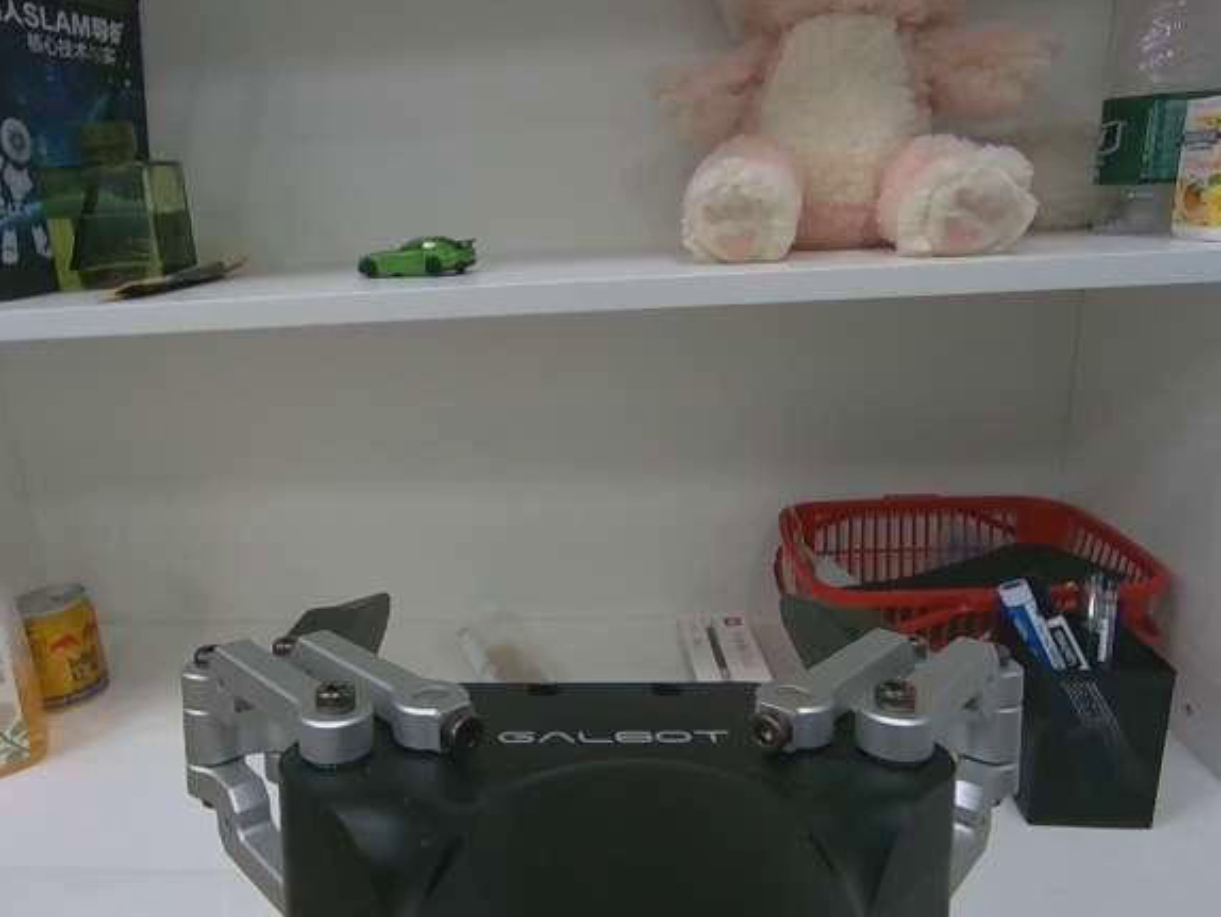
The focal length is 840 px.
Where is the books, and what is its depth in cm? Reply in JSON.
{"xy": [22, 96], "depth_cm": 58.2}
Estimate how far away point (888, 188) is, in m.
0.51
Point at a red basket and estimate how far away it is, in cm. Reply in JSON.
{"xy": [968, 547], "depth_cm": 73.2}
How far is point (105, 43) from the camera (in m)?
0.65
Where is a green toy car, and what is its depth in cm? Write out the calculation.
Position in the image: (420, 256)
Opposite edges: (357, 260), (474, 255)
Apparent span = √((474 − 357)² + (260 − 255)²) = 117 px
Actual span ≈ 8.2 cm
Depth = focal length × actual span ÷ apparent span = 840 × 8.2 ÷ 117 = 58.9 cm
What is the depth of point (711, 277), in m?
0.47
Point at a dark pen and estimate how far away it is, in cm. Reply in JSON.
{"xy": [177, 279], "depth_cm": 57.0}
